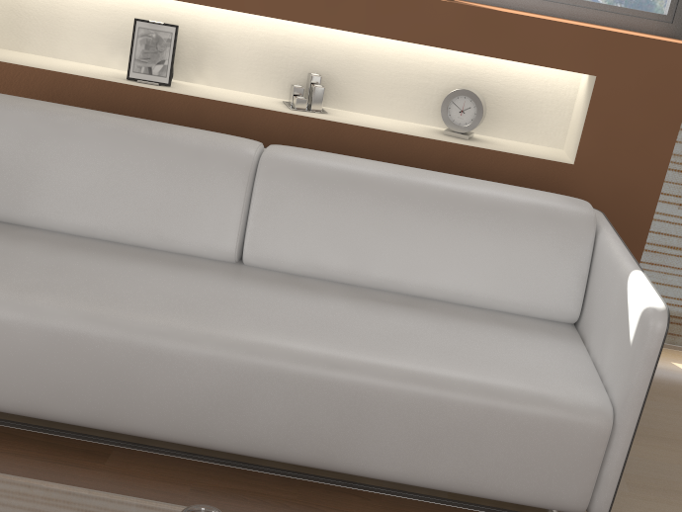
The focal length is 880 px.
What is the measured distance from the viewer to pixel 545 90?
3.29 meters

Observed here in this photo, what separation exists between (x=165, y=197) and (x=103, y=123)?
0.31m

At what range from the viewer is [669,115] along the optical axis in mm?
3032

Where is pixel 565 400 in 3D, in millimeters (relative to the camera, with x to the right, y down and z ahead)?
(556, 358, 2140)

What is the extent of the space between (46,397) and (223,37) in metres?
1.65

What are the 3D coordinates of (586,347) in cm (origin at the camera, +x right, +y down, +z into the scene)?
(71, 27, 252)

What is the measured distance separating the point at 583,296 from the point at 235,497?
3.92ft

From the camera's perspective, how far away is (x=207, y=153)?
2675 mm

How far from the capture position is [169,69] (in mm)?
3244

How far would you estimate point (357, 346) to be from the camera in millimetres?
2228

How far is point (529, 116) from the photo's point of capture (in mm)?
3326

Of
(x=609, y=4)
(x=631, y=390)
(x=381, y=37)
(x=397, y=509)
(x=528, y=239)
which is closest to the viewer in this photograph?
(x=631, y=390)

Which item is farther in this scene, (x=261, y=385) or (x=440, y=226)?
(x=440, y=226)

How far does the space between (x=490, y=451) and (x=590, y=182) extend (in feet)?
4.37

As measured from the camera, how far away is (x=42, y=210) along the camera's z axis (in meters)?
2.68

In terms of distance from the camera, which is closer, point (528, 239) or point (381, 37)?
point (528, 239)

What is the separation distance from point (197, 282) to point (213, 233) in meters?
0.22

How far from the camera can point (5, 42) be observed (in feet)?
11.2

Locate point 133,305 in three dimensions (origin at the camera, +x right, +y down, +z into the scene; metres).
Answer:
(-0.53, 0.13, 2.25)

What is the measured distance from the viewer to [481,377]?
2.17m

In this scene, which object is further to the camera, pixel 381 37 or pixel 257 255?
pixel 381 37

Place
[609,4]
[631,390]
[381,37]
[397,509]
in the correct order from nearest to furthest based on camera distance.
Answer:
[631,390] → [397,509] → [381,37] → [609,4]

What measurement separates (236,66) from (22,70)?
0.77m
